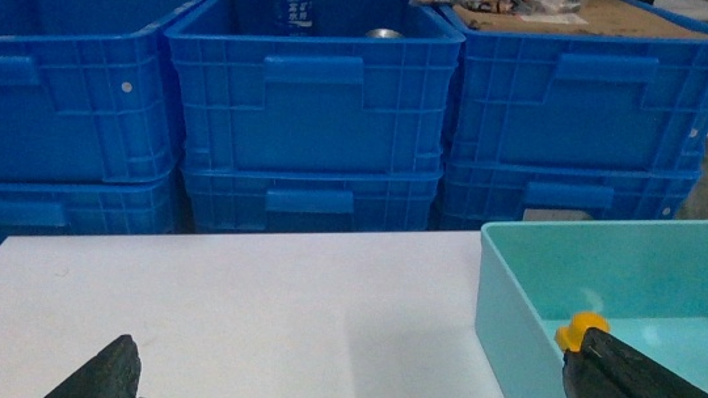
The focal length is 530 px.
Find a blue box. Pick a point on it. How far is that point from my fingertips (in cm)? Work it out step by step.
Where the fingertips would meet: at (360, 343), depth ≈ 10.0 cm
Blue box: at (337, 101), depth ≈ 57.7 cm
Ahead = object depth − fingertip depth = 57.7 − 10.0 = 47.7 cm
Right of the fingertips ≈ 1.7 cm
Down from the fingertips ≈ -15.6 cm
Distance = √(ahead² + right² + down²) = √(47.7² + 1.7² + (-15.6)²) = 50.2 cm
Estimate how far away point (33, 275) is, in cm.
53.7
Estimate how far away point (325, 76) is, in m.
0.546
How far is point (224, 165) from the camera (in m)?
0.623
